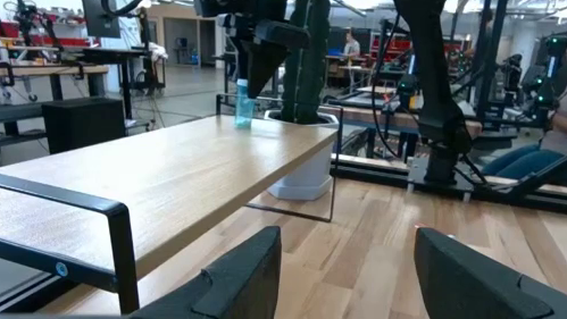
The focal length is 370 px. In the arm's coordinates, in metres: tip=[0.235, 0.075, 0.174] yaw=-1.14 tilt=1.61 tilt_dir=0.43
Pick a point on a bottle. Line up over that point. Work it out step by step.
Bottle: at (244, 103)
Spot straight below the gripper: below the image
Gap right in the image ≈ -0.115 m
Gap up in the image ≈ 0.399 m
Image right, in the arm's axes = (cos(yaw), sin(yaw)) = (cos(-1.14), sin(-1.14)) = (0.418, -0.909)
Image up, in the arm's axes = (-sin(yaw), cos(yaw)) = (0.909, 0.418)
Move = gap right × image right + gap up × image up = -0.115 × (0.418, -0.909) + 0.399 × (0.909, 0.418) = (0.315, 0.271) m
New position = tip + move = (0.235, 0.075) + (0.315, 0.271) = (0.550, 0.346) m
Length of the move = √(0.315² + 0.271²) = 0.416 m
Lined up to begin with (within 0.02 m)? 0.416 ≥ 0.02, so no
